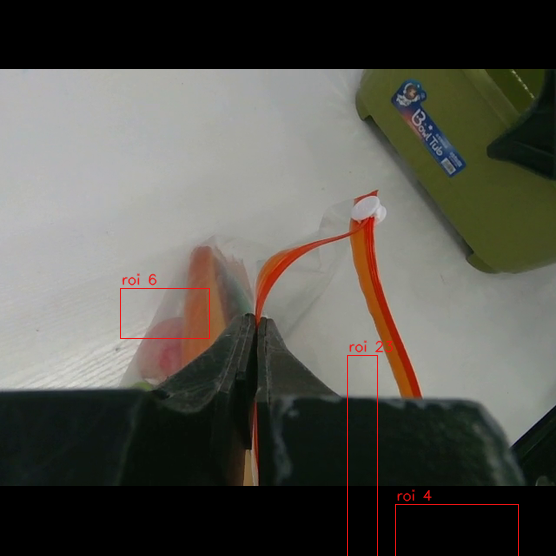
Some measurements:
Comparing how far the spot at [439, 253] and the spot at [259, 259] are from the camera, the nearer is the spot at [259, 259].
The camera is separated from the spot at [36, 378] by 31 cm.
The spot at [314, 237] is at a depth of 44 cm.
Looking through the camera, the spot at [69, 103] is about 39 cm away.
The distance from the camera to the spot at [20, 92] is 38 cm.
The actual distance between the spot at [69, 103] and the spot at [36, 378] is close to 28 cm.
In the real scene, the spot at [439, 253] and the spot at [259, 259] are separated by 25 cm, point to point.
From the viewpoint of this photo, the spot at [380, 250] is 47 cm away.
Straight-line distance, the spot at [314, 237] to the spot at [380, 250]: 9 cm.
